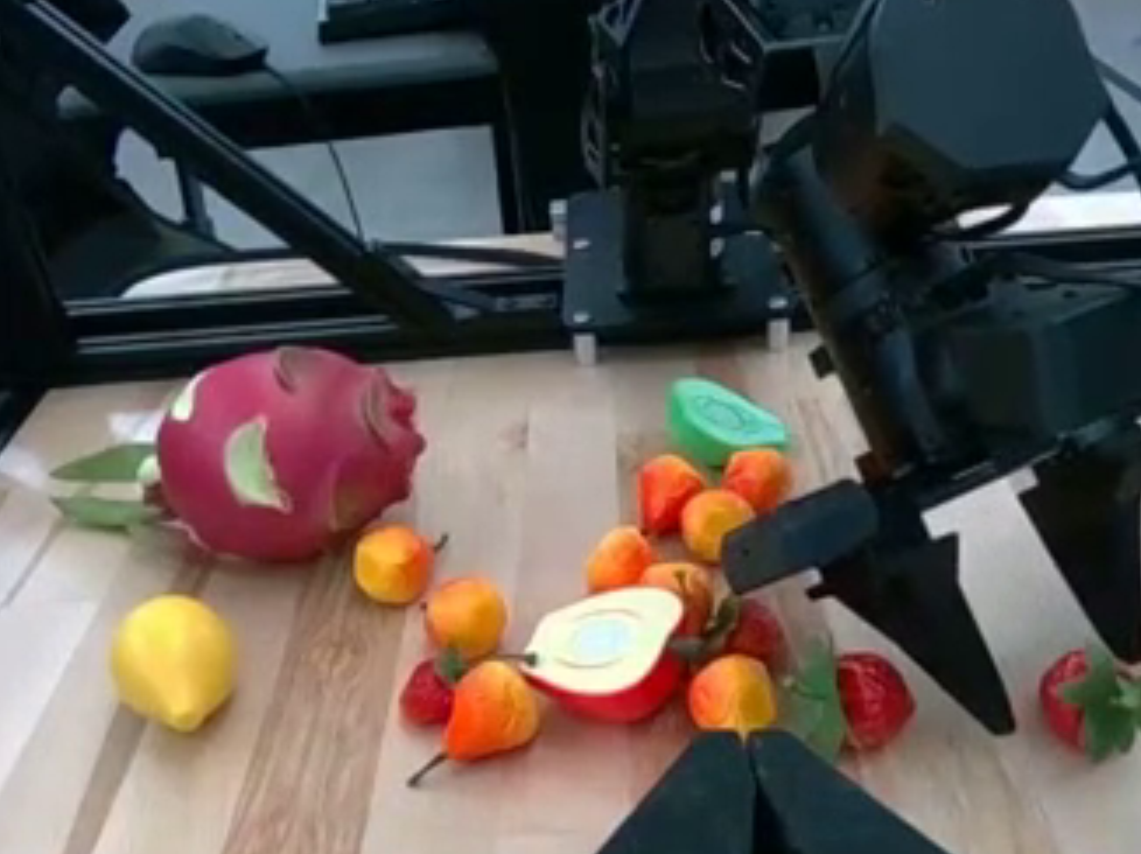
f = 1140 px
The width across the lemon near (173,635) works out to 4.3 cm.
